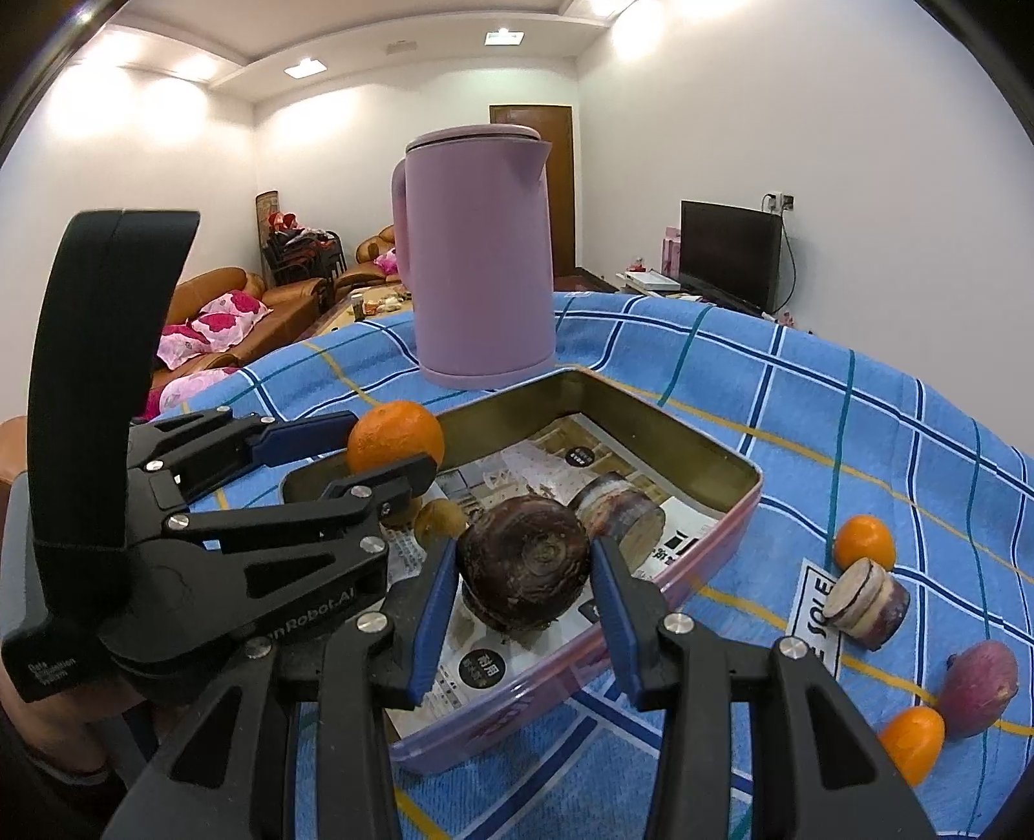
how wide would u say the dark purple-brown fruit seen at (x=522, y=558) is approximately 3.8 cm
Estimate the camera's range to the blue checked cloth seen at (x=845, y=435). approximately 24.0 cm
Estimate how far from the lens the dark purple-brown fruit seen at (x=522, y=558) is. approximately 11.0 cm
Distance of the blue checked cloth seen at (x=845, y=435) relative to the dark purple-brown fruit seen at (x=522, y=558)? approximately 29.3 cm
